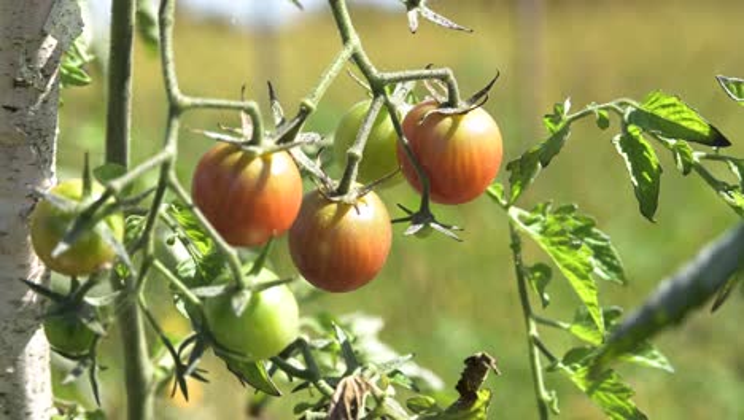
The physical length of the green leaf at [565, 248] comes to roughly 0.053 m.
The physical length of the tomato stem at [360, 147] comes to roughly 0.033 m.
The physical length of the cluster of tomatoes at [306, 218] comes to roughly 0.153 m.
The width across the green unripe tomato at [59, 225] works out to 0.025 m.
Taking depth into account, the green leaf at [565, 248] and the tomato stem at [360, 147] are 0.131 m apart.
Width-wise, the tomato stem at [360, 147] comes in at 0.004 m.
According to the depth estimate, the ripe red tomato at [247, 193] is 0.551 m from the camera.
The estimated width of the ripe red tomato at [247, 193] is 0.032 m.
